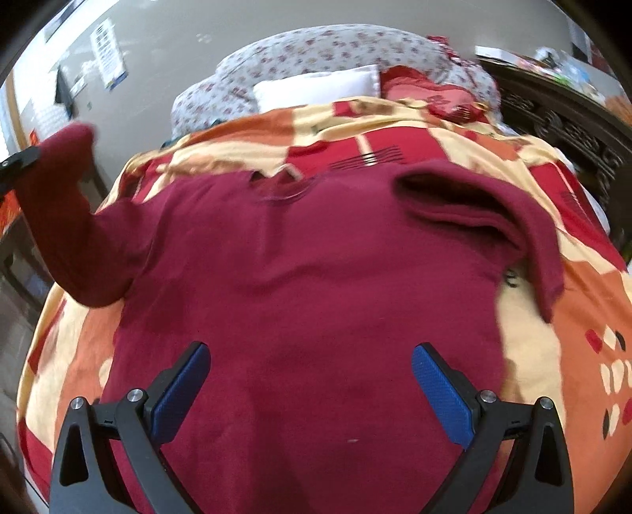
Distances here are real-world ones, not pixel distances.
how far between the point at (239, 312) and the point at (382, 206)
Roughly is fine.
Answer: 6 in
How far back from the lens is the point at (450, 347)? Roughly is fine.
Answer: 5 in
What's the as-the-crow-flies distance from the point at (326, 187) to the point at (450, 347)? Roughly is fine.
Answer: 7 in
